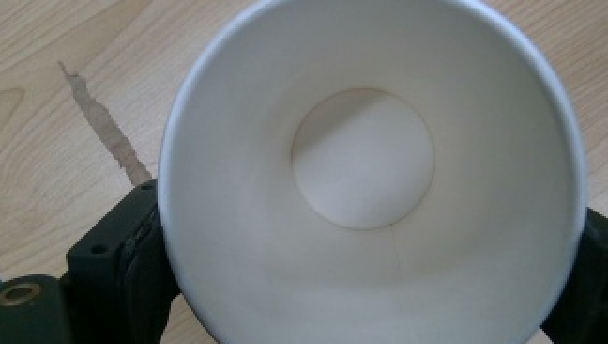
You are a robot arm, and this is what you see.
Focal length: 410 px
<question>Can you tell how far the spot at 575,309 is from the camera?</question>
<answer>0.074 m</answer>
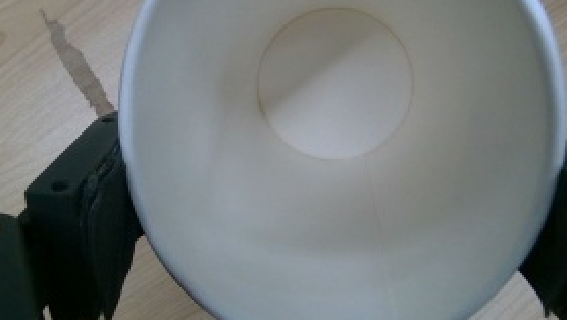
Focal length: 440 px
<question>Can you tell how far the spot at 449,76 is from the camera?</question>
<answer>0.102 m</answer>
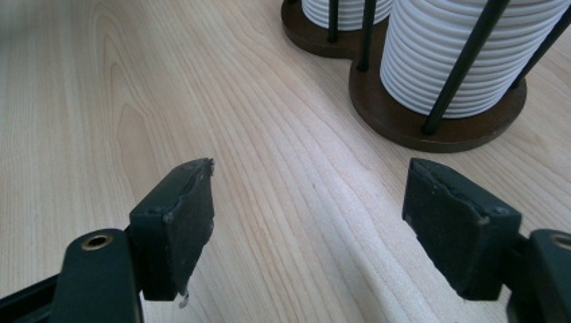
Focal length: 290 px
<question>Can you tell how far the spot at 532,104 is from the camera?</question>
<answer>0.185 m</answer>
